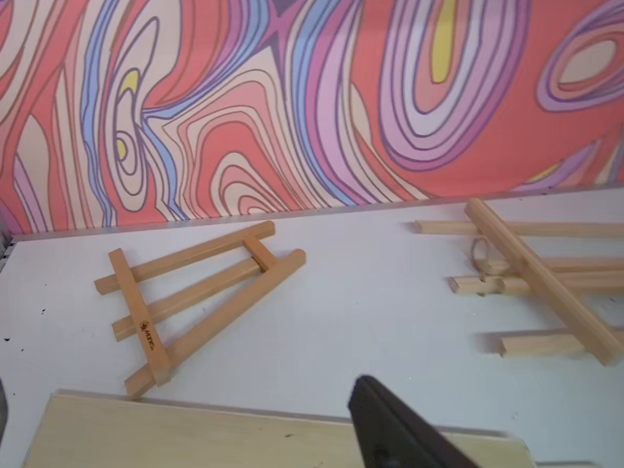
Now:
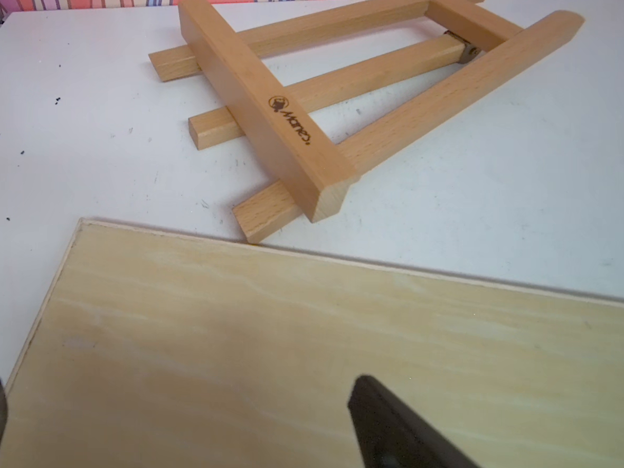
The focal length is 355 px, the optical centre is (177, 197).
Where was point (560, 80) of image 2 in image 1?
[309, 282]
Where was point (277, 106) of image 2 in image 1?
[143, 327]
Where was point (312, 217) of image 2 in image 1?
[158, 385]
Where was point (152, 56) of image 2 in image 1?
[95, 282]
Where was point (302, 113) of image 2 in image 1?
[154, 330]
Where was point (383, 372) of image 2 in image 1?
[178, 461]
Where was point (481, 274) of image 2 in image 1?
[239, 406]
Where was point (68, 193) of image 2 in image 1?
[46, 375]
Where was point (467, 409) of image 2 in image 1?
out of view
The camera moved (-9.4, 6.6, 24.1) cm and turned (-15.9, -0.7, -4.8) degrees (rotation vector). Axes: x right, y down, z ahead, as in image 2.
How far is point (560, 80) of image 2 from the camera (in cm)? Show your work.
Match in image 1: (309, 282)
Lens distortion: small, but non-square pixels can throw off triangulation
Estimated depth ≈ 25.6 cm
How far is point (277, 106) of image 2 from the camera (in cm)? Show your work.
Match in image 1: (143, 327)
Lens distortion: small, but non-square pixels can throw off triangulation
Estimated depth ≈ 19.0 cm
